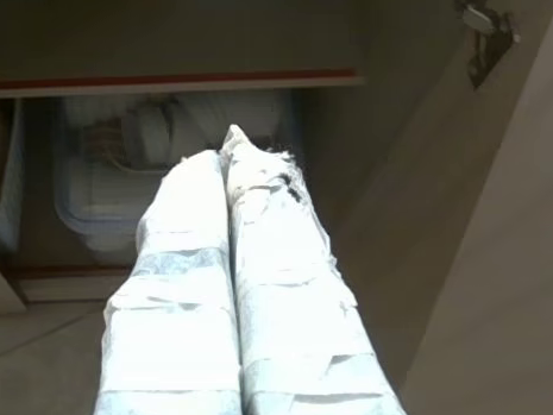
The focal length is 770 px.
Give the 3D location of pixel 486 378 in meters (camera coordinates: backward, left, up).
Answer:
(-0.532, -0.136, -0.114)

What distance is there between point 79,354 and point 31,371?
0.076m

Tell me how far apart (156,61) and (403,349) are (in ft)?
1.136

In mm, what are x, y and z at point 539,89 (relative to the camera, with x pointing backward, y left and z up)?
(-404, -128, 59)

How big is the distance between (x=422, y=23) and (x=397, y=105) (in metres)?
0.078

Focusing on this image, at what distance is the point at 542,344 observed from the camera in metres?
0.456

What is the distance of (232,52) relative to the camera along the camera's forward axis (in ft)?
2.409

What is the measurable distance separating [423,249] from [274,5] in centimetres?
30.0

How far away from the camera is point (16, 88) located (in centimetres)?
70.3

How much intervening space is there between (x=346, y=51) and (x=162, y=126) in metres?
0.265

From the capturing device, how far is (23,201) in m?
1.053

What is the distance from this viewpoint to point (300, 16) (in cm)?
75.6

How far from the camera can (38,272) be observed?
1.054m

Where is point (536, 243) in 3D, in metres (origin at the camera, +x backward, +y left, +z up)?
(-0.437, -0.138, -0.019)

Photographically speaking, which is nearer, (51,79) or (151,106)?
(51,79)

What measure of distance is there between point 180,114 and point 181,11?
0.191 m

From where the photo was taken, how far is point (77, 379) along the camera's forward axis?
1.127m

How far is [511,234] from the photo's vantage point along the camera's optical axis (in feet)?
1.508

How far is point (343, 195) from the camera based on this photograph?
80.1 cm
